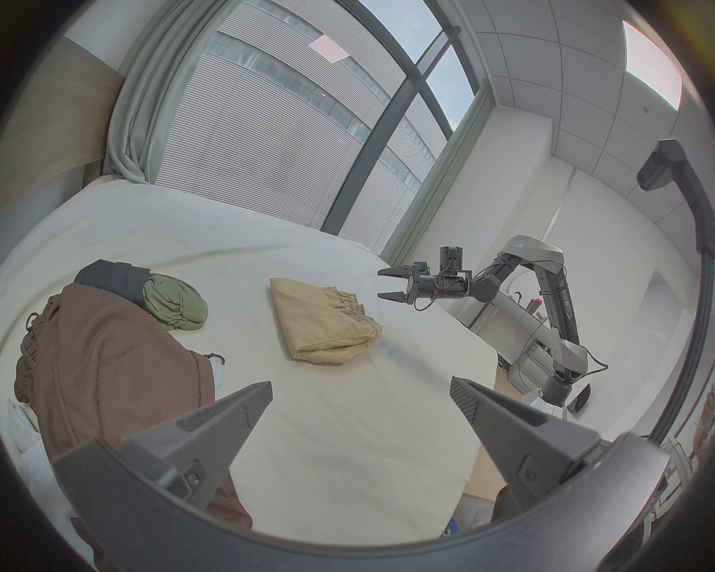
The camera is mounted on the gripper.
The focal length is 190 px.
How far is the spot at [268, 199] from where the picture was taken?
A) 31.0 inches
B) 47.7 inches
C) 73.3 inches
B
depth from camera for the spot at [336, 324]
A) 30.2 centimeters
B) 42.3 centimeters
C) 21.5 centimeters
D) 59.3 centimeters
B
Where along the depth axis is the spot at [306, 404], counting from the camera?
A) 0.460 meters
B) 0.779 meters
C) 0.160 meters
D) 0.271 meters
D
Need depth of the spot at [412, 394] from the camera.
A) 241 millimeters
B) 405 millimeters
B
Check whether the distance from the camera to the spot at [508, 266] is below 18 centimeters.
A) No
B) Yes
A
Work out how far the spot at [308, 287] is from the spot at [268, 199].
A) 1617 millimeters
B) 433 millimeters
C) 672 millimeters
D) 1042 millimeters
D
